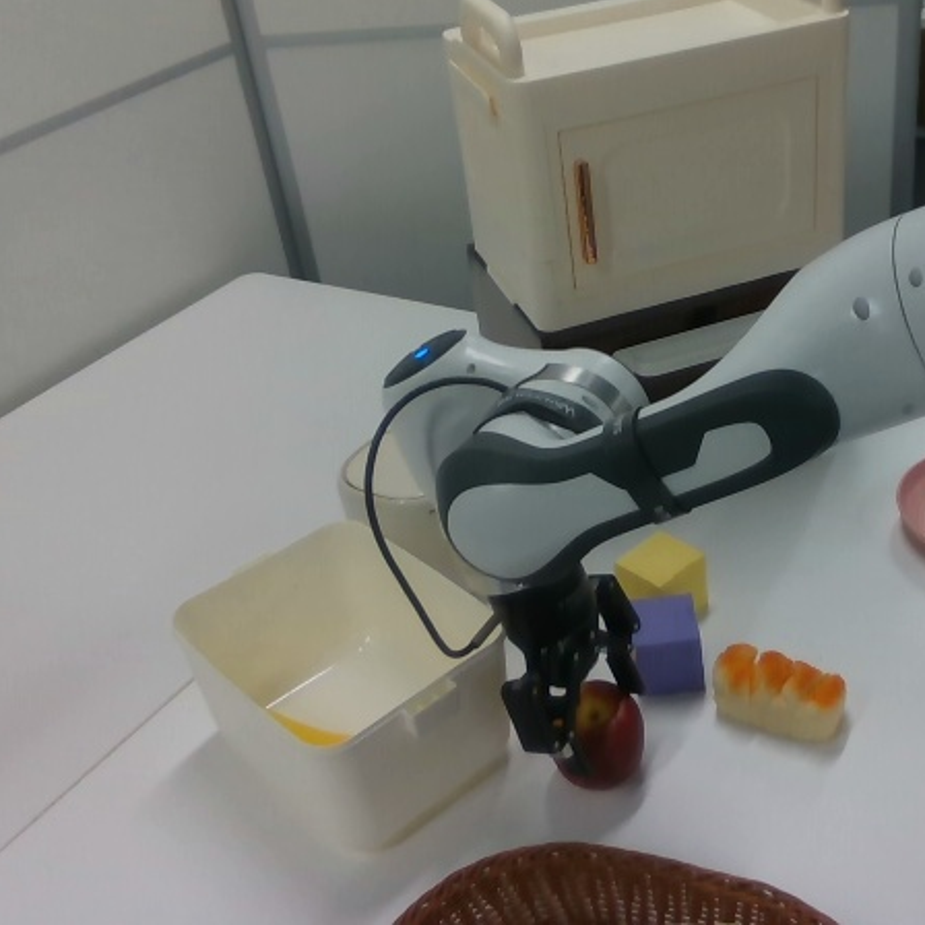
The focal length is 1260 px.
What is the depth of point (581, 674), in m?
0.939
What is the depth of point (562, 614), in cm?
90.4
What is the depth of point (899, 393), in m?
0.670
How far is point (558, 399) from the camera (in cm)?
78.0
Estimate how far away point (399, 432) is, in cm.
84.7
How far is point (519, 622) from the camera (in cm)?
90.7
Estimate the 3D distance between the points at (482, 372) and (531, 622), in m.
0.195
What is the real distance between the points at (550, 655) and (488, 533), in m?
0.215
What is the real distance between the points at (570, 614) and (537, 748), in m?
0.103
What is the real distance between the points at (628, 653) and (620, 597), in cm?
4.5
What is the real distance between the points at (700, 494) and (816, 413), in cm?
8.2
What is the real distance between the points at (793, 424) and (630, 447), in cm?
9.1
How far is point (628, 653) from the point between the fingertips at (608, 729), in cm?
6.1
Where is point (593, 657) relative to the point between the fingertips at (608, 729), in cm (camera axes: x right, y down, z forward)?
-1.1, -6.2, -2.7
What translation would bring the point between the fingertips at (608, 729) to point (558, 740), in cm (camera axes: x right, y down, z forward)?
-3.7, -0.7, -6.3
